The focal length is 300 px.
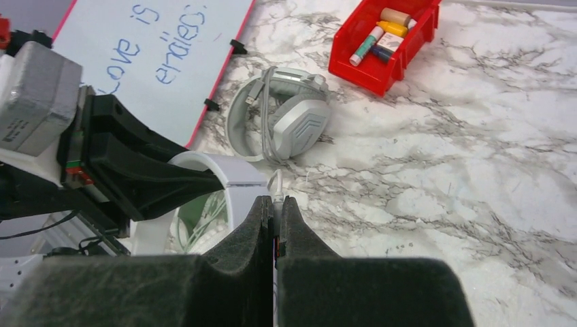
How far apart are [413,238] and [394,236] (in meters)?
0.03

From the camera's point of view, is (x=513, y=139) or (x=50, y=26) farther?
(x=50, y=26)

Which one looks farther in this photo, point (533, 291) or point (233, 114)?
point (233, 114)

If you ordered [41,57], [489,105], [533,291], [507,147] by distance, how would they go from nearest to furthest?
[41,57], [533,291], [507,147], [489,105]

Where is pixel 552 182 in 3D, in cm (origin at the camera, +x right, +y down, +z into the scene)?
(35.1, 2.4, 39.1)

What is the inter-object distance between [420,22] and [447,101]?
131mm

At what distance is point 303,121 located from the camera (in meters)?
0.47

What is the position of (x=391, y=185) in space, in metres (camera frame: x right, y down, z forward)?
(0.161, 0.032, 0.468)

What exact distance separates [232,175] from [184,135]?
0.48m

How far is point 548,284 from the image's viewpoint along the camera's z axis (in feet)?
1.18

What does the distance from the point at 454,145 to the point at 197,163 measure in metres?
0.39

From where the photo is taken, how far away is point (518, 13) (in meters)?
0.48

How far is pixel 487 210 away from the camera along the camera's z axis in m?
0.41

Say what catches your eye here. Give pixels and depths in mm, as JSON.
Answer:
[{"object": "grey-white headphones", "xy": [285, 122], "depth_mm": 464}]

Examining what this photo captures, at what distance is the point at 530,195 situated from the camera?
39.5cm

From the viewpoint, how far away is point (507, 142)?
16.77 inches

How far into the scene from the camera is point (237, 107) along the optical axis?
0.58m

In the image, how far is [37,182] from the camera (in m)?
0.19
